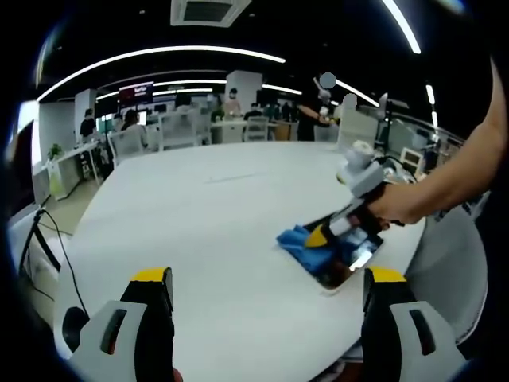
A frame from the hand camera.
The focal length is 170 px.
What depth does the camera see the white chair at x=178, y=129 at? about 174.3 centimeters
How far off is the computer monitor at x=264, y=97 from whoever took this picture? about 391.7 centimeters
